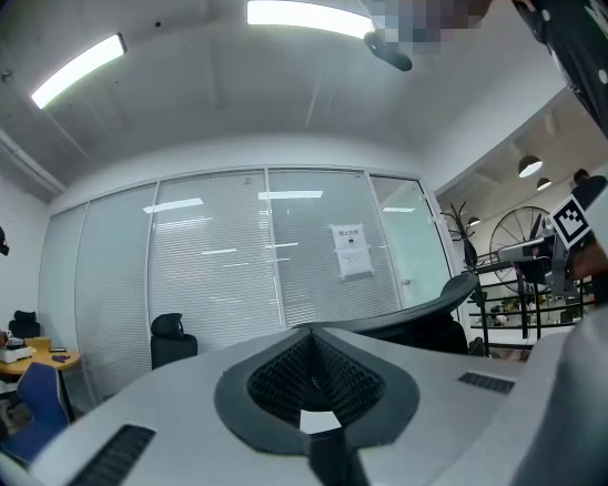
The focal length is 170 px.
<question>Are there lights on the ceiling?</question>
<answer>Yes, there are bright lights on the ceiling.</answer>
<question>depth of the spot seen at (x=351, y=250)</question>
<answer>1.45 metres</answer>
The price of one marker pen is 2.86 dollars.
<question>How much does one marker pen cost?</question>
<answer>One marker pen costs 2.86 dollars.</answer>
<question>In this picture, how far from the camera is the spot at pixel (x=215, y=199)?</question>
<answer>1.35 metres</answer>
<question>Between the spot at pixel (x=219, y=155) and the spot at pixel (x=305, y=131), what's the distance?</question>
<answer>1.01 metres</answer>
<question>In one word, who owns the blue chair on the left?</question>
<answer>Unknown</answer>
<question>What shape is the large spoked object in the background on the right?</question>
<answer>It is round, like a wheel.</answer>
